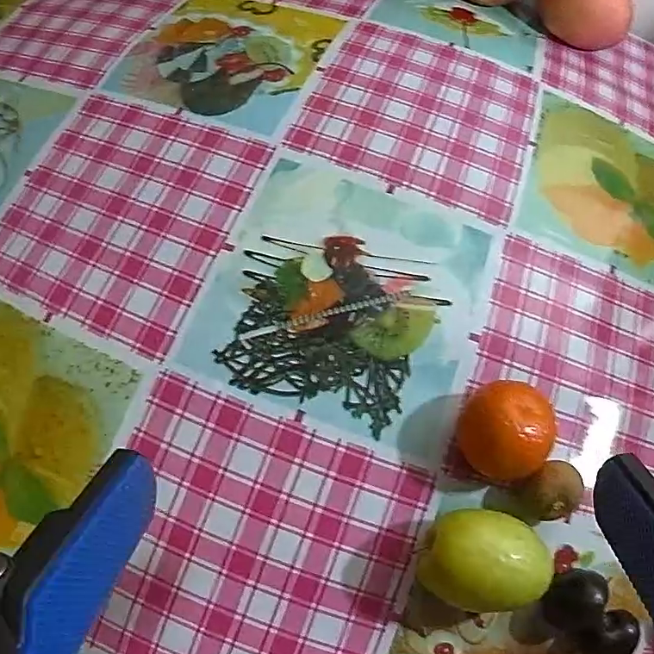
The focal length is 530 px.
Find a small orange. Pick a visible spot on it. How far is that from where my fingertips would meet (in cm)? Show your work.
Where the fingertips would meet: pixel (369, 436), depth: about 13.1 cm
Small orange: pixel (507, 424), depth: about 18.4 cm
Forward = object depth - fingertip depth = 18.4 - 13.1 = 5.3 cm
Right of the fingertips: about 5.0 cm
Down from the fingertips: about 1.1 cm
Distance = sqrt(forward^2 + right^2 + down^2) = sqrt(5.3^2 + 5.0^2 + 1.1^2) = 7.4 cm
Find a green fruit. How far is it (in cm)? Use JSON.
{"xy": [482, 560], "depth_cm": 16.0}
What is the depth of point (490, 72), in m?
0.302
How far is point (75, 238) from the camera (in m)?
0.225
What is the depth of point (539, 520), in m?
0.189
